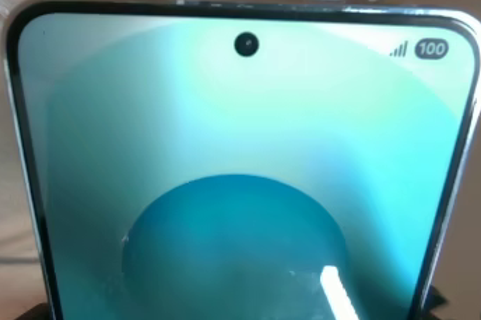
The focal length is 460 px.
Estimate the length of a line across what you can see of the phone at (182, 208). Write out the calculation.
Real size ≈ 7.0 cm
Edges: (31, 204), (446, 215)
Size in pixels = √((446 - 31)² + (215 - 204)²) = 415 px
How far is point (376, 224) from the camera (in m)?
0.078
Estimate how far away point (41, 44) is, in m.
0.065
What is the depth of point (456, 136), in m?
0.071
